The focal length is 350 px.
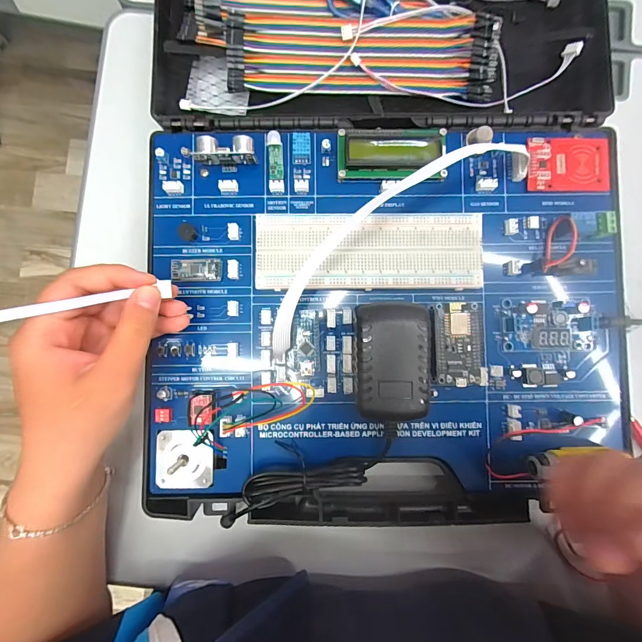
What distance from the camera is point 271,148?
10.07 inches

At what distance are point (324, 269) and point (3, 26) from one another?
1.23 m

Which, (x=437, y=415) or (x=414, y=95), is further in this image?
(x=414, y=95)

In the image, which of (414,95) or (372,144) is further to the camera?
(414,95)

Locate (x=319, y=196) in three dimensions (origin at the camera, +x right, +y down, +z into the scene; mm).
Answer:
(-1, -95, 266)

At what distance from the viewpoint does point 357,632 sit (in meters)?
0.21

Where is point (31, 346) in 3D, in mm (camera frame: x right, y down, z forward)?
(-158, 14, 190)

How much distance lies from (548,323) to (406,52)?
0.24 meters

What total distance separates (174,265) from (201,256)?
0.02 m

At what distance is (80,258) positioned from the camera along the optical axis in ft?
1.00

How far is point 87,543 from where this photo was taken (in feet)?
0.79

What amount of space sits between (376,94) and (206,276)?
0.674ft

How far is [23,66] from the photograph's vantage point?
91.5cm

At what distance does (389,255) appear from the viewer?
0.834ft

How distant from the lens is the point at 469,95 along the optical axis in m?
0.29

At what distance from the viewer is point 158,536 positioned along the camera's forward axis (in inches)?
11.57

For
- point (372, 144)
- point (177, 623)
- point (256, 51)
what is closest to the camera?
point (177, 623)

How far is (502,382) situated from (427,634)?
0.544ft

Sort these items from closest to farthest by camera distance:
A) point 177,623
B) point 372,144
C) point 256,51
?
point 177,623 < point 372,144 < point 256,51

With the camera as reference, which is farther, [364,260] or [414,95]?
[414,95]

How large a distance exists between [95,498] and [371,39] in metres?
0.40

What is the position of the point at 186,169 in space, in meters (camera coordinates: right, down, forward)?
(-0.102, -0.115, 0.265)

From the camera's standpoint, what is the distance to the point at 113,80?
1.030 ft
